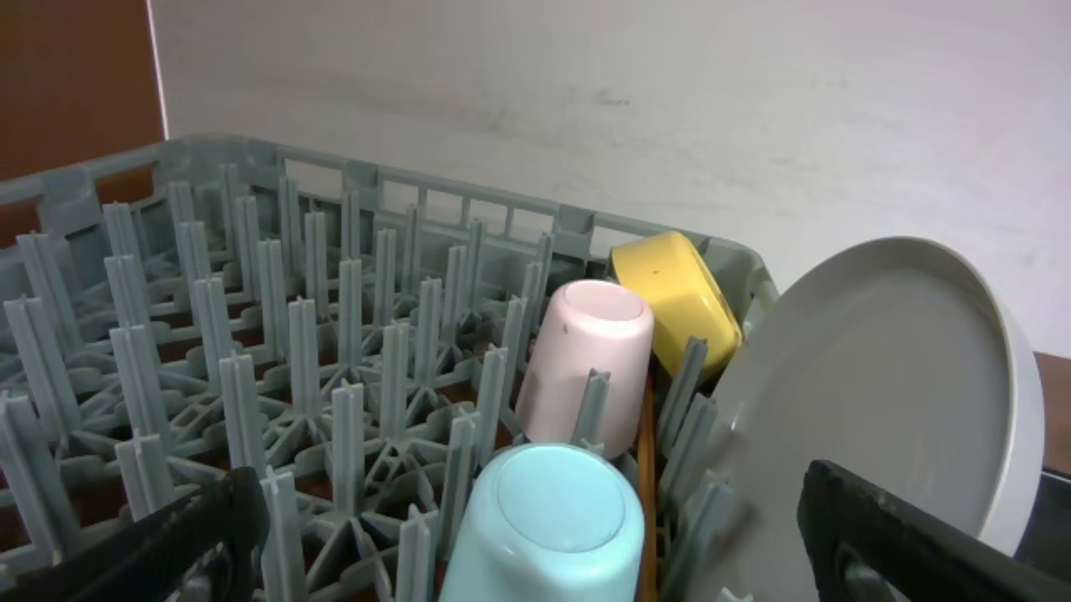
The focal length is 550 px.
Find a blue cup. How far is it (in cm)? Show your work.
Position in the image: (553, 519)
Edges: (462, 522), (643, 522)
Apparent size = 643 - 462 = 181 px
Actual size ≈ 5.6 cm
Distance from the camera = focal length × actual size / apparent size = 550 × 5.6 / 181 = 17.0 cm
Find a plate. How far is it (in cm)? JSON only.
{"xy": [886, 402], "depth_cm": 21.7}
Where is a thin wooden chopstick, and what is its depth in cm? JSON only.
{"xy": [645, 460], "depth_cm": 31.8}
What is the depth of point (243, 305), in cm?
42.3
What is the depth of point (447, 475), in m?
0.237
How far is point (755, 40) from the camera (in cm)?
50.6
